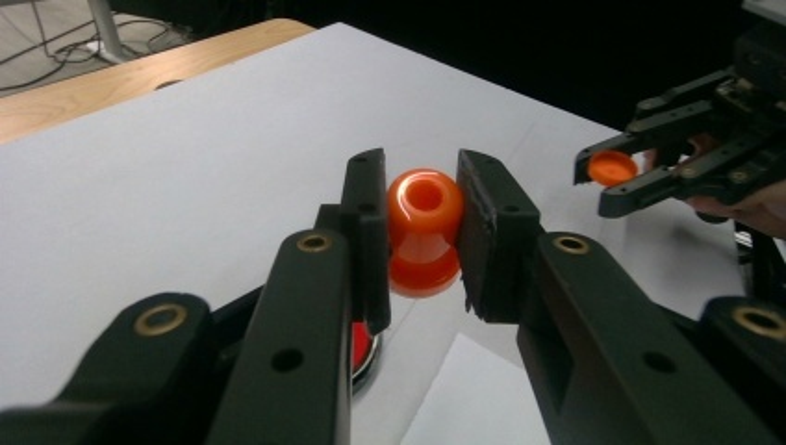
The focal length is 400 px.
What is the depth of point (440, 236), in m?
0.099
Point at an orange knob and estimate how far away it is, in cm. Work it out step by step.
Pixel: (423, 193)
Opposite edges: (425, 169), (425, 295)
Size in pixels = 295 − 169 = 126 px
Real size ≈ 3.3 cm
Depth = focal length × real size / size in pixels = 400 × 3.3 / 126 = 10.5 cm
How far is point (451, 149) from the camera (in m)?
0.368
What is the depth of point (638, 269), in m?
0.294
